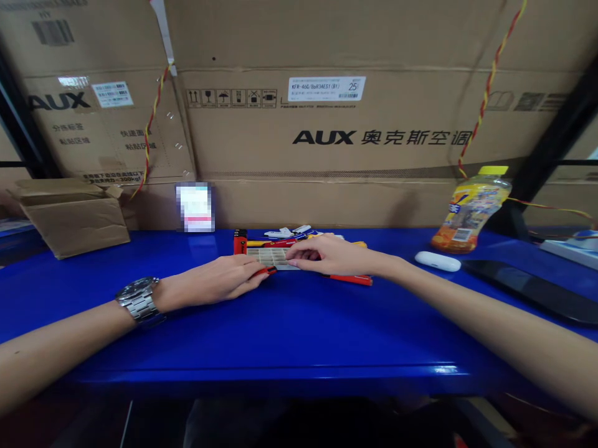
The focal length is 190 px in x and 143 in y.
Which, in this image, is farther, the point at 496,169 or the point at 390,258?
the point at 496,169

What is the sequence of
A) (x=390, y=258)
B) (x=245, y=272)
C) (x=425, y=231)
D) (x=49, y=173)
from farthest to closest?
(x=425, y=231) → (x=49, y=173) → (x=390, y=258) → (x=245, y=272)

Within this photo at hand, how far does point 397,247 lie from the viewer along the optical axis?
1.615 ft

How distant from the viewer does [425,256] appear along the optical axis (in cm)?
41.1

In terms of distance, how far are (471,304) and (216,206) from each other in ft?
1.55

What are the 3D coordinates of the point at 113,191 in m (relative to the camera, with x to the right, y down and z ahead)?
(-0.404, -0.096, 0.347)

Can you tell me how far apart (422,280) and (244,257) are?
0.684ft

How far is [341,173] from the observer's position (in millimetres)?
497

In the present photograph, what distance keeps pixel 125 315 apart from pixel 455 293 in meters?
0.33

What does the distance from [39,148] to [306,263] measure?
631 mm

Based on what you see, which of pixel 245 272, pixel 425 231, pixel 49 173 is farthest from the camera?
pixel 425 231

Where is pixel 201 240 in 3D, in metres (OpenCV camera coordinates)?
(-0.267, 0.062, 0.483)

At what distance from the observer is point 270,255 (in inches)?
14.44

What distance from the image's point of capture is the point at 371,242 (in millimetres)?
511

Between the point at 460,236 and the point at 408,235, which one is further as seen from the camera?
the point at 408,235

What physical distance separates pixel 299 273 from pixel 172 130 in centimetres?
45.3

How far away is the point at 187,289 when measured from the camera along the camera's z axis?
19.6 centimetres

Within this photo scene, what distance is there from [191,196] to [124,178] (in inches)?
6.36

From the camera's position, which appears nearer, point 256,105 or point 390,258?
point 390,258

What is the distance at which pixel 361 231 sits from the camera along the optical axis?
586 millimetres

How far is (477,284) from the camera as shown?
368 millimetres

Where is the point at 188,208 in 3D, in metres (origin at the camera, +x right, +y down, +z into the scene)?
(-0.292, -0.054, 0.460)

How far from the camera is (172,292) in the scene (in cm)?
19.0
